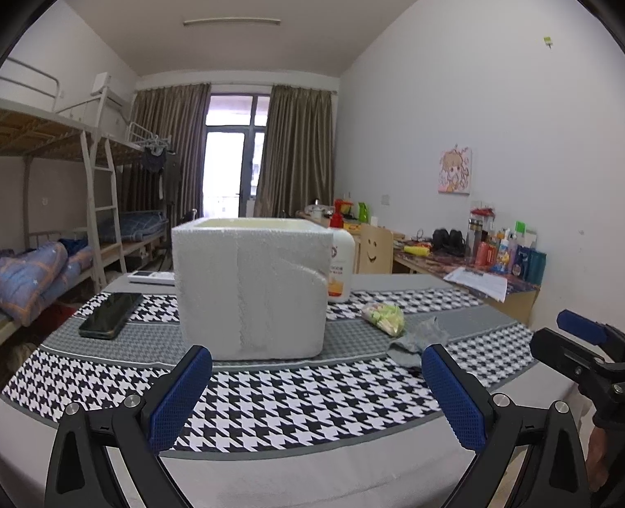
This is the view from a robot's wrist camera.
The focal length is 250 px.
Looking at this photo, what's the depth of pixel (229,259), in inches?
approx. 9.9 inches

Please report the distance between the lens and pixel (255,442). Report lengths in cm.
approx. 16.9 centimetres

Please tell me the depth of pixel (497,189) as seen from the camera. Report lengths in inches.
approx. 41.4 inches

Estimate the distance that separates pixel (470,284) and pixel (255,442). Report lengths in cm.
approx. 76.7 centimetres

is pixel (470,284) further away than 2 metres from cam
no

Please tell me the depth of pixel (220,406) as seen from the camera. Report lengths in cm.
approx. 20.4 centimetres

